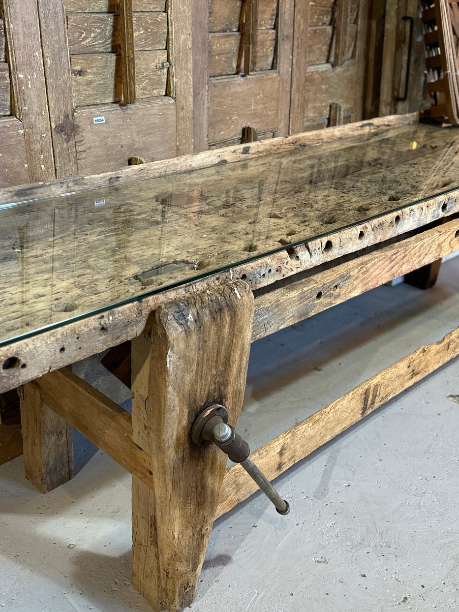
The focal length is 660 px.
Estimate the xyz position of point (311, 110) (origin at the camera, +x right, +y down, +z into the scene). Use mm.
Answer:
(407, -978, 3315)

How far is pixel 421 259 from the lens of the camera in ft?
7.15

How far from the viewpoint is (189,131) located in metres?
2.72

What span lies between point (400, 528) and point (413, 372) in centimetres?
58

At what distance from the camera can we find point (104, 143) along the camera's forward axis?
2435mm

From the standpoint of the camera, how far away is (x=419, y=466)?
7.99 feet

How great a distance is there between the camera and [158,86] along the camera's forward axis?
2.56 metres

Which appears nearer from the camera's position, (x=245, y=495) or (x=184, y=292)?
(x=184, y=292)

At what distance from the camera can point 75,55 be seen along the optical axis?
226 cm

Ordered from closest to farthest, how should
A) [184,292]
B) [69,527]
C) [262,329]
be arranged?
[184,292]
[262,329]
[69,527]

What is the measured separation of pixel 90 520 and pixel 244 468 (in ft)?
2.33

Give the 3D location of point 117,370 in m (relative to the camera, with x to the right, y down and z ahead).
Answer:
(-0.41, 0.23, 2.40)

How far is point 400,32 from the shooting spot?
3.56 m

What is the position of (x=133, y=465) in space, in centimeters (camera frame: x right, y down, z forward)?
(-24, 40, 166)

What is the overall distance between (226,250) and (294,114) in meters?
1.82

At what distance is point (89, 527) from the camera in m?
2.10

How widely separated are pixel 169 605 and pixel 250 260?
96 cm

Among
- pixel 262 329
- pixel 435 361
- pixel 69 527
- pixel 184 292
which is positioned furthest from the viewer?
pixel 435 361

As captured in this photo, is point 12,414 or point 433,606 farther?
point 12,414

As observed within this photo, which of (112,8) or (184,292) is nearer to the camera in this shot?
(184,292)

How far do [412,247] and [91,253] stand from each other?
1.03m

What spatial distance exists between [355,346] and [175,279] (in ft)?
6.35

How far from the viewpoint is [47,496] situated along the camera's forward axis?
7.28 ft
